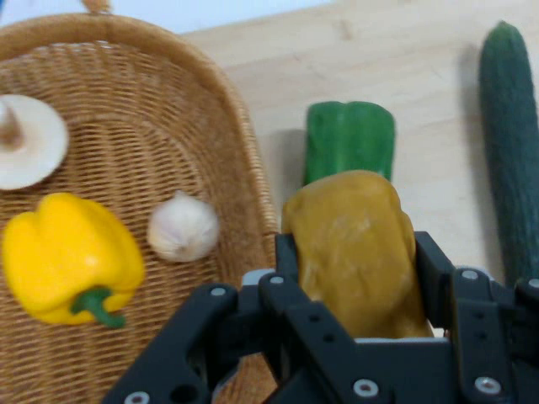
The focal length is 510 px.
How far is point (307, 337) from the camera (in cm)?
10.9
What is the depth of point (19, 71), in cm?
39.1
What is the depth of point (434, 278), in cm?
16.3
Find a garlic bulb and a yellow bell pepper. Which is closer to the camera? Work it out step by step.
Garlic bulb: at (182, 235), depth: about 33.7 cm
Yellow bell pepper: at (73, 265), depth: about 30.4 cm
Depths: 30.4 < 33.7
Closer: yellow bell pepper
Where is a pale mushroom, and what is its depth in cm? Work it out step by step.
Location: (34, 136)
Edge pixels: (34, 98), (34, 183)
Apparent size = 183 - 98 = 85 px
Physical size: about 6.7 cm
Distance from the camera = focal length * physical size / apparent size = 510 * 6.7 / 85 = 40.2 cm
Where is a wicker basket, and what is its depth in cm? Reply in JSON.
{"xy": [156, 118], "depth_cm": 41.3}
